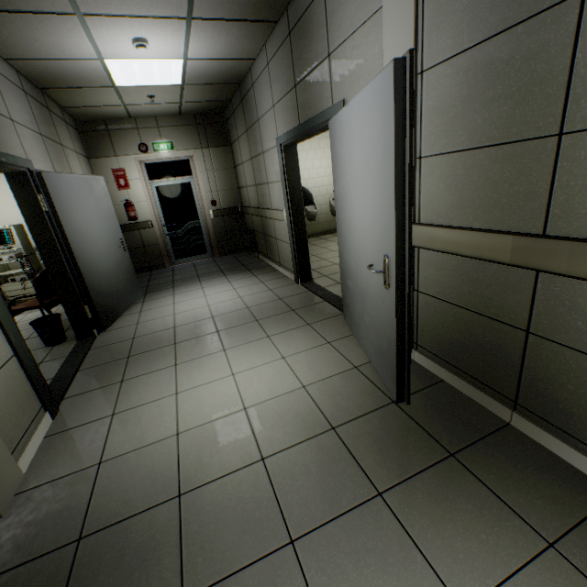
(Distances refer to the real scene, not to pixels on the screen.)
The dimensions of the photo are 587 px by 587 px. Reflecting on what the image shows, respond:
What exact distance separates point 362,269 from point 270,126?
10.5ft

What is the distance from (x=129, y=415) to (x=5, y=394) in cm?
80

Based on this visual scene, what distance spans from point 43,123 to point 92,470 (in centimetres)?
465

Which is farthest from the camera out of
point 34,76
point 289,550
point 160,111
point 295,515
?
point 160,111

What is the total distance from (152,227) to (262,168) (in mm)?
3420

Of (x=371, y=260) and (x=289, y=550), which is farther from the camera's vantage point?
(x=371, y=260)

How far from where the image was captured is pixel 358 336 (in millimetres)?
2869

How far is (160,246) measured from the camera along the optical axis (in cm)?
718

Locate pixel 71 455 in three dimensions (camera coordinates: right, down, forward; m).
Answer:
(-1.56, 1.14, 2.06)

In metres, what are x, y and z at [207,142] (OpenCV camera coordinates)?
(-2.03, -3.57, 6.94)

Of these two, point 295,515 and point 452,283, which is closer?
point 295,515

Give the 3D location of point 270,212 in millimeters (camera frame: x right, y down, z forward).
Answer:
(-422, -1464, 5293)

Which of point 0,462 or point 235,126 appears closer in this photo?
point 0,462

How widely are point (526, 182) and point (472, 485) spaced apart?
156 centimetres

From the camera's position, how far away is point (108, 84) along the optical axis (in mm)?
4398

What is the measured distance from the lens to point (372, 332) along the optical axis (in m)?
2.37

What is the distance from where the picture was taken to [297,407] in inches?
87.0

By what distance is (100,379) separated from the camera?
294 centimetres

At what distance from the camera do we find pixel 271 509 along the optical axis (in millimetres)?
1541

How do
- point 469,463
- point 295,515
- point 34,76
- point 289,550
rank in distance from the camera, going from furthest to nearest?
point 34,76 → point 469,463 → point 295,515 → point 289,550

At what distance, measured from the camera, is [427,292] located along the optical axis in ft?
7.35

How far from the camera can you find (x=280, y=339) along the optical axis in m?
3.21

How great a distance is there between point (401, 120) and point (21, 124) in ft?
14.0
